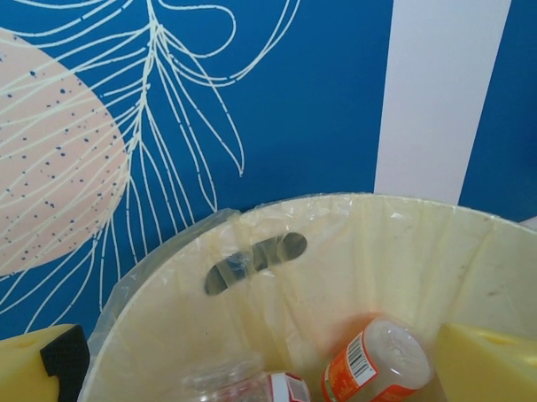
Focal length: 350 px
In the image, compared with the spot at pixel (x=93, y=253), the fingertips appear lower.
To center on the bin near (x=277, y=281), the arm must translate right.
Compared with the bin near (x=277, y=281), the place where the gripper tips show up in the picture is lower.
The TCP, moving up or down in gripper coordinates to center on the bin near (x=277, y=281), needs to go 0.10 m down.
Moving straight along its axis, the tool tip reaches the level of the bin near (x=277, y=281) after 0.16 m.
